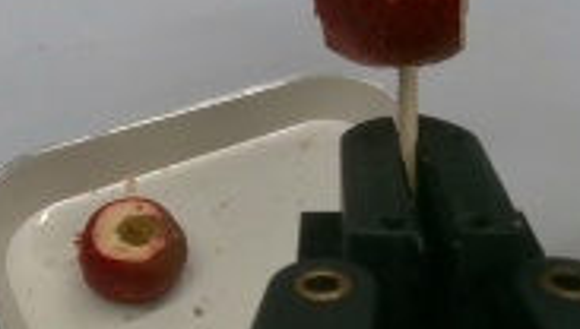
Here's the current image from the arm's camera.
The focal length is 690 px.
1. Depth estimate for the point at (x=305, y=207), please.
9.1 inches.
2. How far is the point at (x=277, y=49) from me, looking through this camera?
11.4 inches.
3. For my depth test, please say which of the point at (x=283, y=64) and the point at (x=77, y=169) is the farther object.
The point at (x=283, y=64).
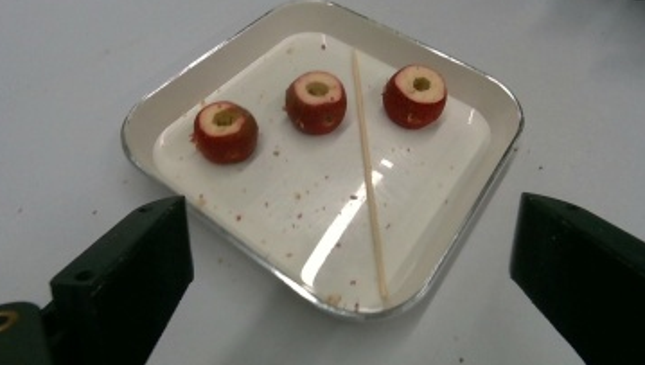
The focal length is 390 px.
4. Depth estimate for the thin wooden skewer at (x=369, y=171), please.
7.3 inches.
5. How far is the point at (x=570, y=89) from me, looking through this camera?
9.2 inches.
6. For my depth test, please say which of the point at (x=63, y=227) and the point at (x=622, y=89) is the farther object.
The point at (x=622, y=89).
